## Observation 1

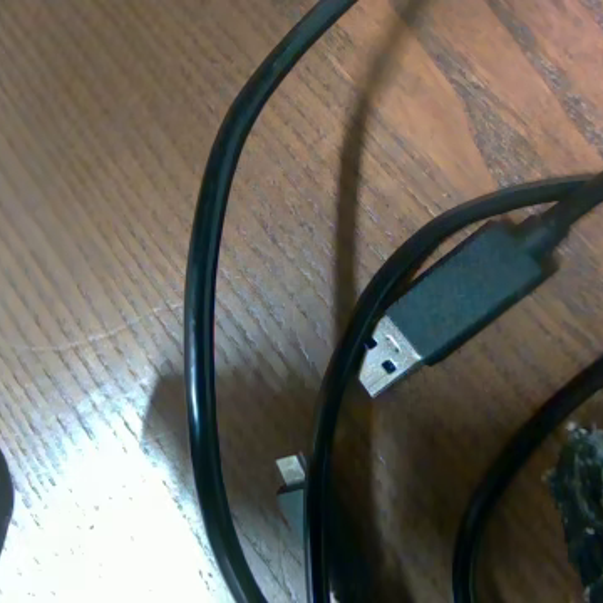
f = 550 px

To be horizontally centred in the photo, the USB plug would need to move left.
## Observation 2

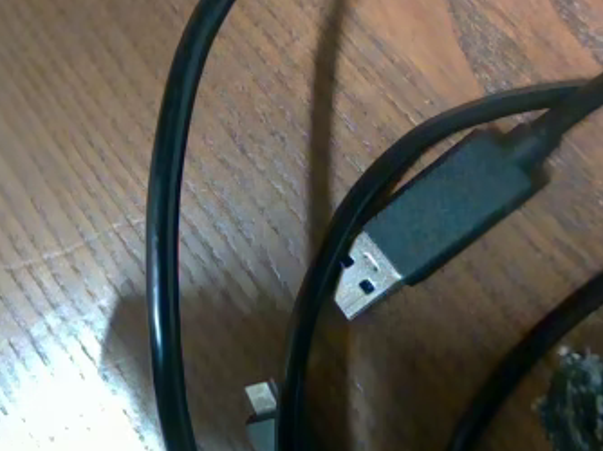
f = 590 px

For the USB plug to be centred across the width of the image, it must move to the left.
